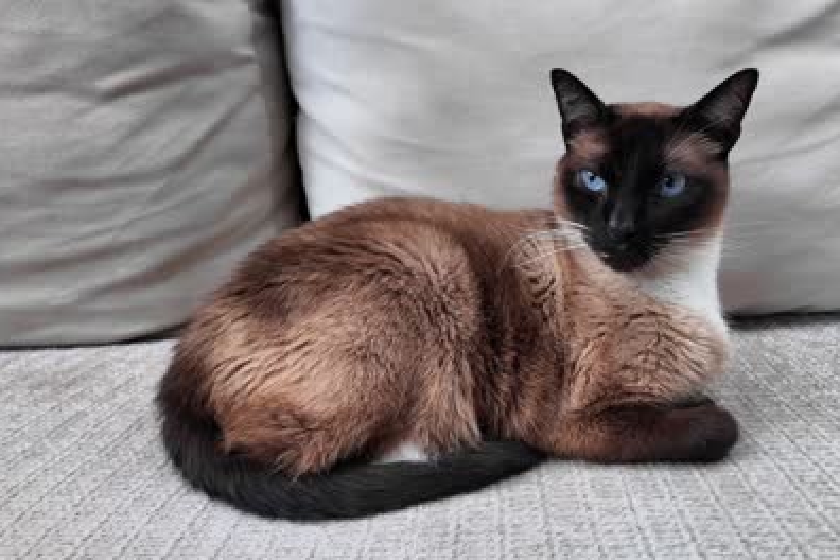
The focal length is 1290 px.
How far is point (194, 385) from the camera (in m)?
0.749
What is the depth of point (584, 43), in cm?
91.1
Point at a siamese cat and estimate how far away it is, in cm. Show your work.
Location: (471, 327)
Endpoints: (170, 450), (722, 221)
Span in pixels = √((722 − 170)² + (450 − 221)²) = 598 px
True span ≈ 36.0 cm
Distance = focal length × true span / span in pixels = 1290 × 36.0 / 598 = 77.7 cm
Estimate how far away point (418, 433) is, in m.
0.755
